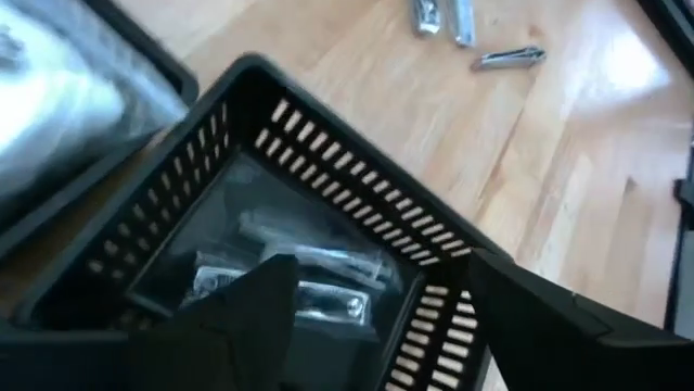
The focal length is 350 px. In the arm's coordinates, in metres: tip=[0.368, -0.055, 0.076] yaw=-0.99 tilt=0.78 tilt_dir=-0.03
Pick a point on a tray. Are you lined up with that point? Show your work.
Tray: pixel (325, 141)
Spot straight below the gripper: (294, 272)
Offset right in the image: about -0.006 m (as if seen from straight overhead; perspective puts the point's pixel right of the landing spot)
Offset up in the image: about 0.052 m
Image right, in the arm's axes = (cos(yaw), sin(yaw)) = (cos(-0.99), sin(-0.99)) = (0.549, -0.836)
Image up, in the arm's axes = (-sin(yaw), cos(yaw)) = (0.836, 0.549)
Move = offset right * image right + offset up * image up = -0.006 * (0.549, -0.836) + 0.052 * (0.836, 0.549) = (0.040, 0.034) m
Goal = tip + move = (0.368, -0.055) + (0.040, 0.034) = (0.408, -0.021) m
Length of the move = sqrt(0.040^2 + 0.034^2) = 0.052 m
Lined up (within 0.02 m)? 0.052 >= 0.02, so no
